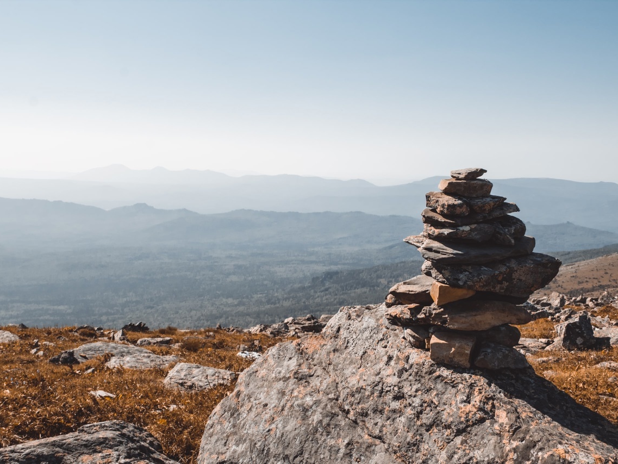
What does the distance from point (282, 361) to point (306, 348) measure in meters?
0.88

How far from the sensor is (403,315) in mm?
10234

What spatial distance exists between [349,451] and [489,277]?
17.9 ft

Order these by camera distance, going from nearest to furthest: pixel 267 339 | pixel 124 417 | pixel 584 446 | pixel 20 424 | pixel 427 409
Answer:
pixel 584 446, pixel 427 409, pixel 20 424, pixel 124 417, pixel 267 339

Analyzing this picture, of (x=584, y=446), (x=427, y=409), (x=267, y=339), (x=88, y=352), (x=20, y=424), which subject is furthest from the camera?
(x=267, y=339)

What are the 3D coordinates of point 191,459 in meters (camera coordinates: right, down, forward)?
(-3.38, 6.57, 10.65)

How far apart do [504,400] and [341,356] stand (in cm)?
447

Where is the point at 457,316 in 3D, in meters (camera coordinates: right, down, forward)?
(3.66, 2.09, 9.23)

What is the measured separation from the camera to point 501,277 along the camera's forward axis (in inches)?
365

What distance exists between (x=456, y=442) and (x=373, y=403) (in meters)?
2.14

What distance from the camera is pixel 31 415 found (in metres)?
10.7

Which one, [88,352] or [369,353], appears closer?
[369,353]

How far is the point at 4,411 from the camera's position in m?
11.0

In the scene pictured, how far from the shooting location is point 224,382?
16.3 m

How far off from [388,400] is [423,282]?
3350 millimetres

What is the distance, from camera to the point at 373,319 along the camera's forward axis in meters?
11.4

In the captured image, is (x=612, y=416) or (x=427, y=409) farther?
(x=612, y=416)

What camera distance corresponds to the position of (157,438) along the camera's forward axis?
11.0 m

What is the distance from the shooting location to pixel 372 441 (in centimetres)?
904

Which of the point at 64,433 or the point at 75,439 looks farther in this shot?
the point at 64,433

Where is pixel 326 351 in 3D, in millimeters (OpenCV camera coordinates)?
(564, 3752, 11687)

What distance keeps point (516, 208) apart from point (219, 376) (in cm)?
1378

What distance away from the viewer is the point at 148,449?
965 centimetres
